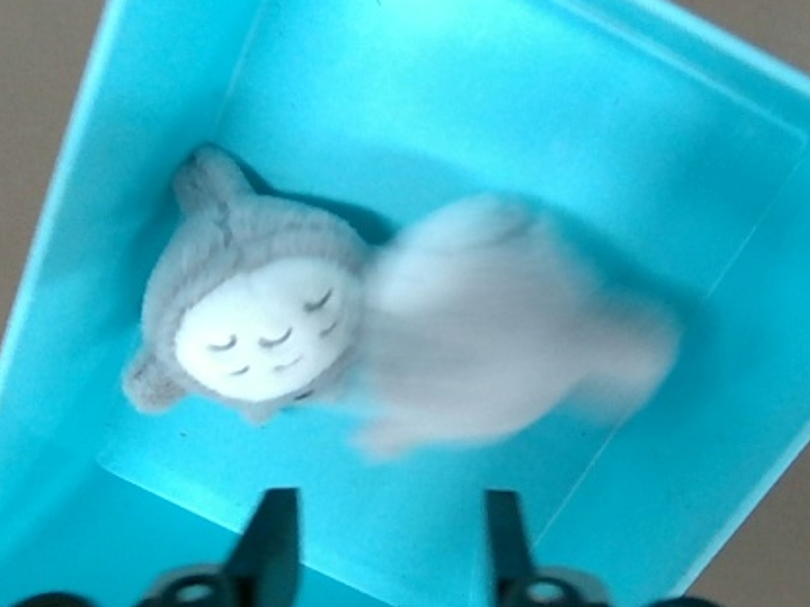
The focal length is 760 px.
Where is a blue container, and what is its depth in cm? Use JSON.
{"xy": [326, 16], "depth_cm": 29.9}
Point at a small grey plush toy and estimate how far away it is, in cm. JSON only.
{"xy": [254, 303], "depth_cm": 27.2}
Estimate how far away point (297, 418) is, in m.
0.36
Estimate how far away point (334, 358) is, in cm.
29.3
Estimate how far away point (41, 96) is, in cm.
32.2
